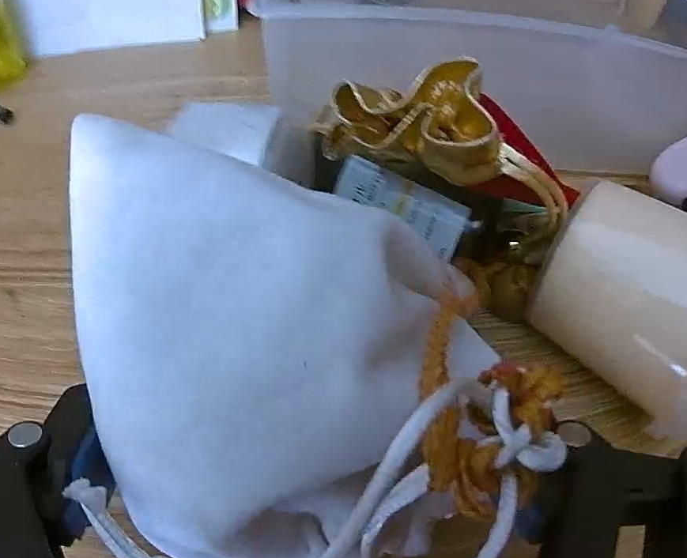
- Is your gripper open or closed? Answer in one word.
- Open
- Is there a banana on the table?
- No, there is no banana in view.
- I want to know how far the surface at 511,445 is from the camera. [centimetres]
- About 8.0 centimeters
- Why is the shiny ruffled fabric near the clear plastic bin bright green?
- It's gold, not green.
- How far away does the soft white cloth drawstring bag @ 239,333 sit from the point where this was shot, in centimetres?
- About 8.0 centimeters
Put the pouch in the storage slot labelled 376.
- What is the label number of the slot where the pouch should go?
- The pouch should go in the slot labelled 376.
- Can you tell if the surface at 158,286 is more than 3 centimeters away from the camera? Yes or no?
- Yes
